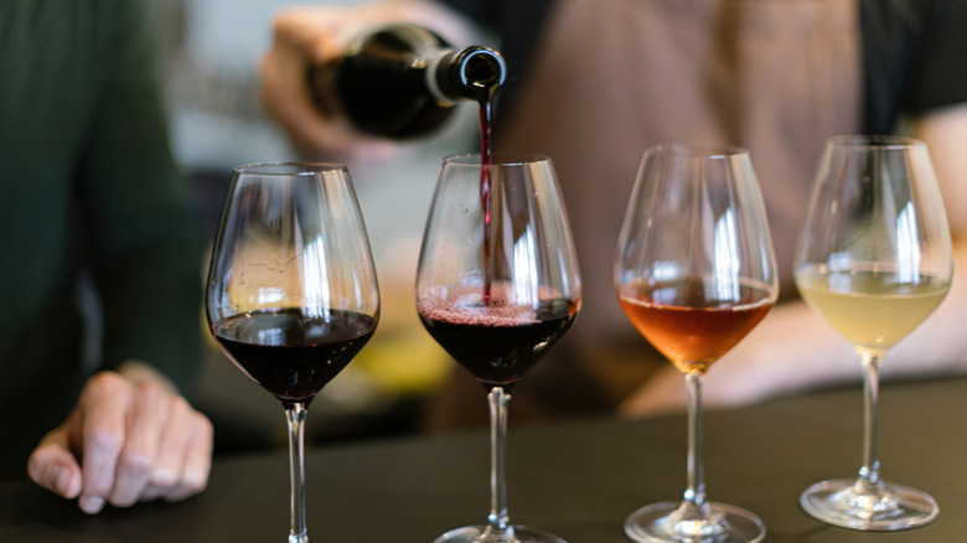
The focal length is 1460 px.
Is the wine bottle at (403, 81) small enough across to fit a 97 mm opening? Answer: yes
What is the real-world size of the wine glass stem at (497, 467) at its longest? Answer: 81 mm
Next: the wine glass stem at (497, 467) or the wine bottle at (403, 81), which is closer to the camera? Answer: the wine glass stem
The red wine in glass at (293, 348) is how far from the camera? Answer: 735 mm
